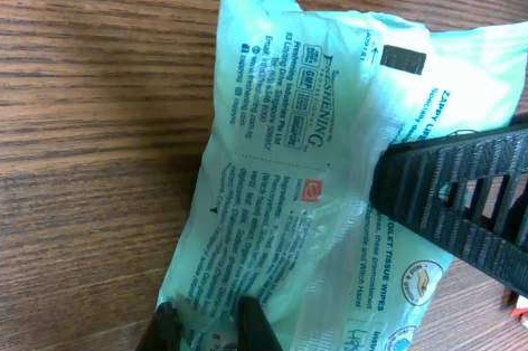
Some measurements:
### Please estimate the fingertips' distance from the packet at pixel column 342, row 84.
2.6 in

